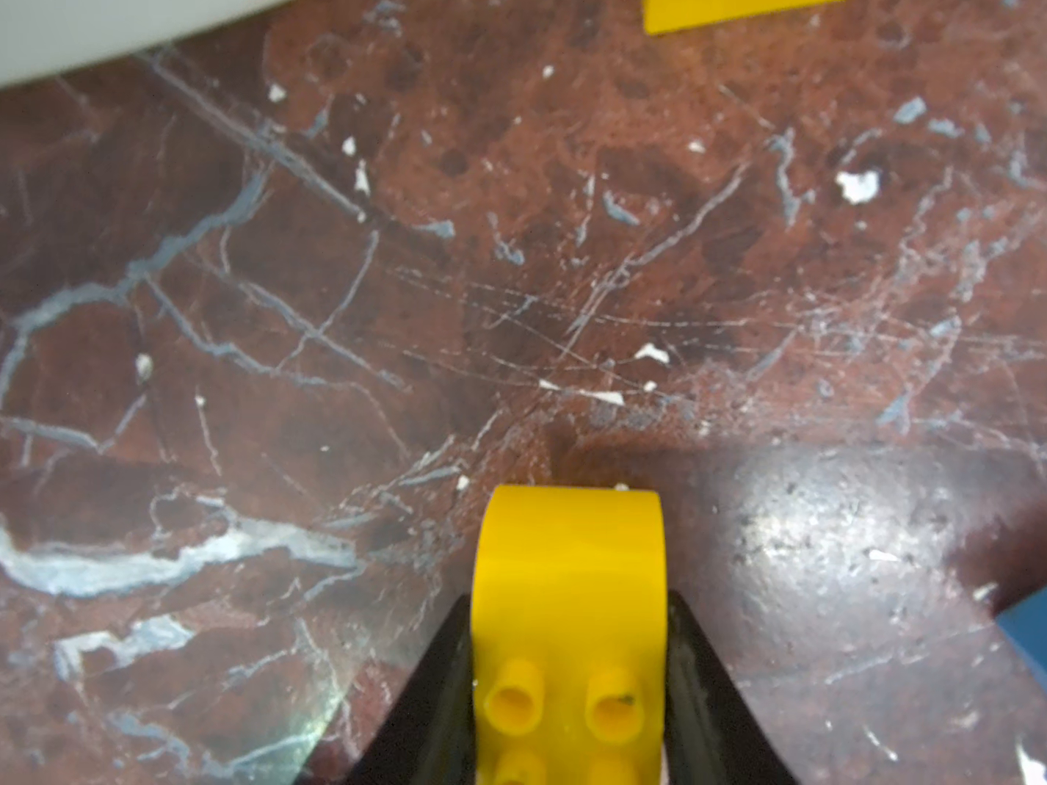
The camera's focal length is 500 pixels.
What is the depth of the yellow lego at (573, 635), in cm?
8.0
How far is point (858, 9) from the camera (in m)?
0.077
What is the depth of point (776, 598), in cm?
9.5
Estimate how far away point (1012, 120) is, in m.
0.078
